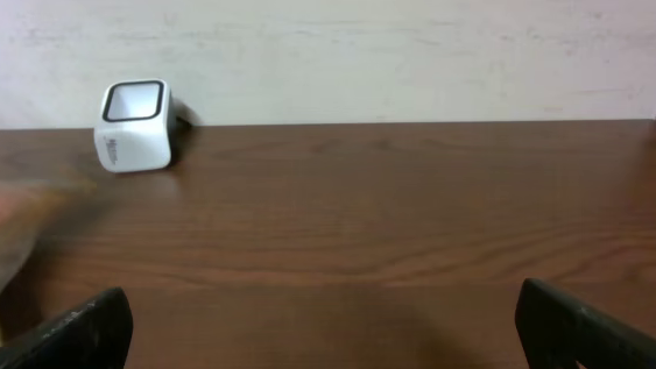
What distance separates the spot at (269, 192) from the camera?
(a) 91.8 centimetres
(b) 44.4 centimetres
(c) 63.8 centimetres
b
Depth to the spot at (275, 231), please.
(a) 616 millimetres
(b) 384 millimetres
b
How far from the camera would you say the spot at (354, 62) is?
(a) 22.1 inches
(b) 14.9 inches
a
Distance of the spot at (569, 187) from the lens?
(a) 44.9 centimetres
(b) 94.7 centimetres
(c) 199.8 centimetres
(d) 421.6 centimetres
a
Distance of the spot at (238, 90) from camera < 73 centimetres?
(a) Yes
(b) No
a
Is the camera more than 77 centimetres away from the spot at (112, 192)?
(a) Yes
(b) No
b
